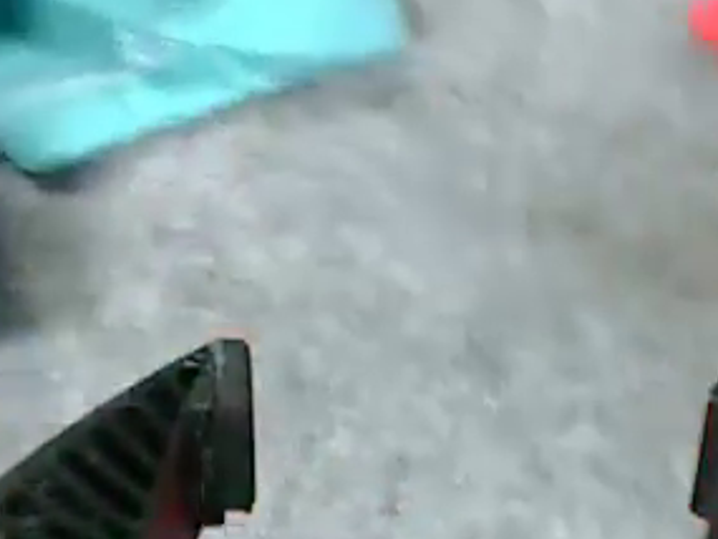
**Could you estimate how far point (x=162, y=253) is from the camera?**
9.0 inches

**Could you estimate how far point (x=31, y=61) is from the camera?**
8.6 inches

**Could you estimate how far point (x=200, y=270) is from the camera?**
9.0 inches

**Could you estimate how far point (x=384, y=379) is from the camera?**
9.1 inches

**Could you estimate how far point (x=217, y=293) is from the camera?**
9.1 inches

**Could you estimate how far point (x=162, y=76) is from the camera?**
8.6 inches

